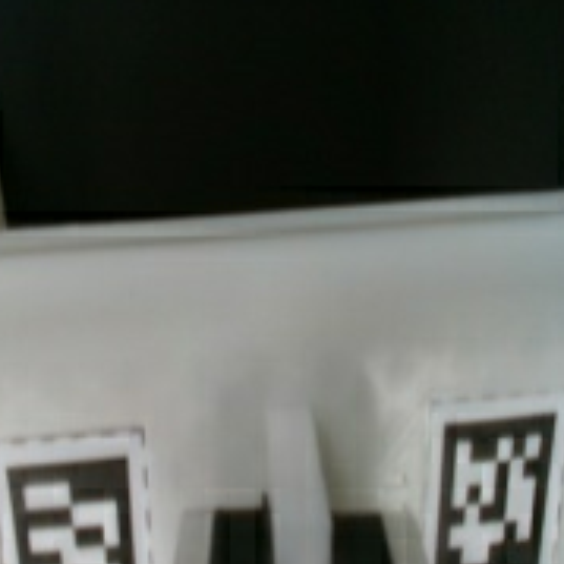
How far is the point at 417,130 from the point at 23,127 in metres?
0.111

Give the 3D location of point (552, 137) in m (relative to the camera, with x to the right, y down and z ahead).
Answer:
(0.081, -0.024, 0.153)

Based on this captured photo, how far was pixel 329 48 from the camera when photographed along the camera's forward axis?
5.54 inches

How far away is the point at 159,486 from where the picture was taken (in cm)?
11.3

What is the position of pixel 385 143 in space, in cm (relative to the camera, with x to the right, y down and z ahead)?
(3.0, -2.3, 14.8)

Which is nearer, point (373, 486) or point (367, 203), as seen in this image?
point (373, 486)

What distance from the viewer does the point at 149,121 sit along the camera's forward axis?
5.42 inches

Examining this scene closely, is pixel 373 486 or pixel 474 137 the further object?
pixel 474 137

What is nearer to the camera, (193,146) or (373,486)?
(373,486)

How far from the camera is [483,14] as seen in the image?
0.144 metres

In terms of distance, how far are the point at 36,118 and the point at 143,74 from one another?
1.17 inches

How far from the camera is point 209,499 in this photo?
11.4 cm

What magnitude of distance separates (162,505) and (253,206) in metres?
0.056

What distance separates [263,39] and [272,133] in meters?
0.015

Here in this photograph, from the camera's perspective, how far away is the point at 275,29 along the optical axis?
13.8cm

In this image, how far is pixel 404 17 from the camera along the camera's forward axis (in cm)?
14.2

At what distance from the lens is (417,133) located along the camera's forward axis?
148mm

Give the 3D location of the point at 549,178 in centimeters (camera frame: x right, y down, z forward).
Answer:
(8.1, -1.8, 15.6)

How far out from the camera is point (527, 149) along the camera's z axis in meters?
0.153

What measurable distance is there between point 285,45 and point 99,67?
0.051 metres
